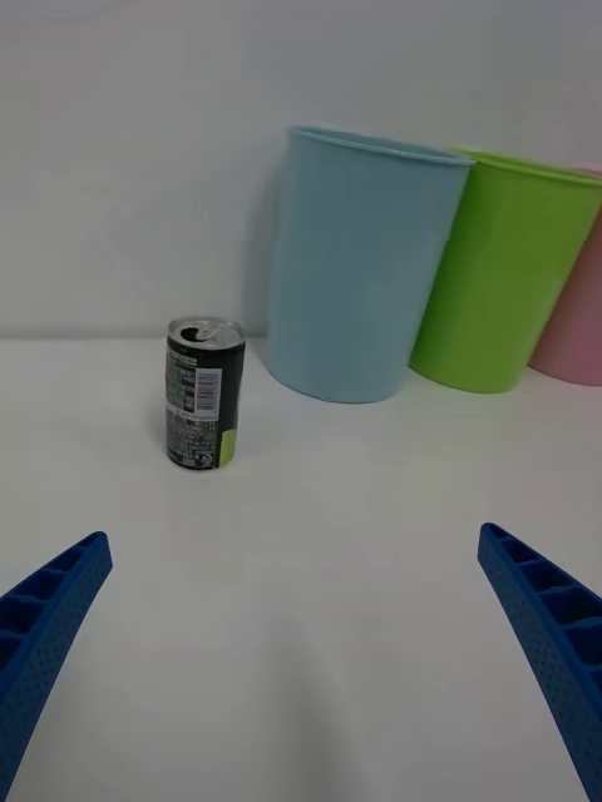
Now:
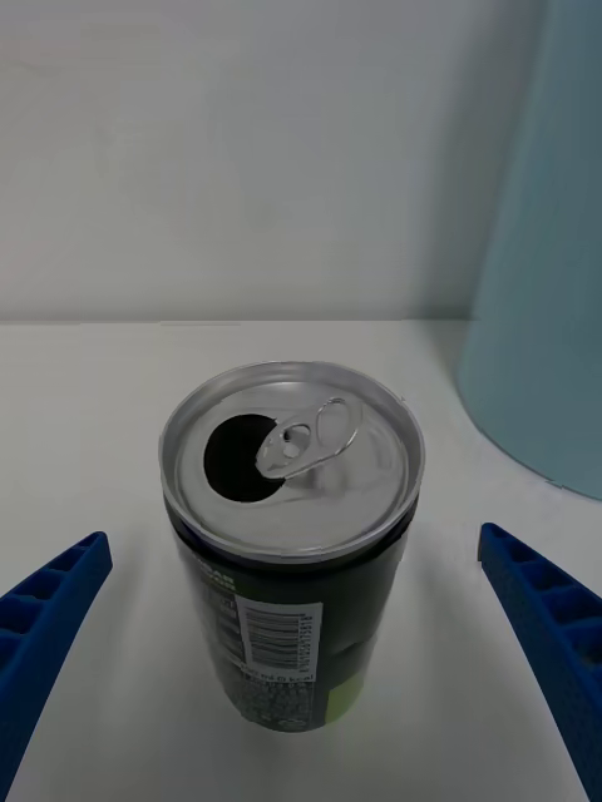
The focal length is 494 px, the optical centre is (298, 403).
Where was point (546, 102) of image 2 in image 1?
[284, 234]
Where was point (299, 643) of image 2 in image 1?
[214, 391]
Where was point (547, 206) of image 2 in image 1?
[290, 272]
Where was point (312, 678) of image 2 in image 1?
[217, 418]
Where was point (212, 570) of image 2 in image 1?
[189, 359]
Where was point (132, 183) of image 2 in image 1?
[83, 259]
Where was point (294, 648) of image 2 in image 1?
[212, 395]
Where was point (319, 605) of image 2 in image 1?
[220, 370]
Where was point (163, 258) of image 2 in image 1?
[96, 301]
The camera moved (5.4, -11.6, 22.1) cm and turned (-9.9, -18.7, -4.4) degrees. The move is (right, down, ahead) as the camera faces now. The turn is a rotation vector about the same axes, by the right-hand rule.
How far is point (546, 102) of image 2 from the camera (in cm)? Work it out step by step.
Same point in image 1: (284, 234)
Lens distortion: small
With the camera's turn undone = (284, 234) rotated by (9.9, 18.7, 4.4) degrees = (475, 125)
Disparity in x = 475 − 546 = -71 px
Pixels from centre = 475 − 298 = 177 px
Depth = (focal length × move right − pixels from centre × move ahead) ÷ disparity = (494 × 5.4 − 177 × 22.1) ÷ (-71) = (2667.6 − 3911.7) ÷ (-71) = -1244.1 ÷ (-71) = 17.5 cm
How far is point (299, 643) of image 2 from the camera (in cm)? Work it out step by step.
Same point in image 1: (214, 391)
Lens distortion: small
With the camera's turn undone = (214, 391) rotated by (9.9, 18.7, 4.4) degrees = (381, 303)
Disparity in y = 303 − 643 = -340 px
Pixels from centre = 303 − 403 = -100 px
Depth = (focal length × move down − pixels from centre × move ahead) ÷ disparity = (494 × (-11.6) − (-100) × 22.1) ÷ (-340) = (-5730.4 − (-2210)) ÷ (-340) = -3520.4 ÷ (-340) = 10.4 cm
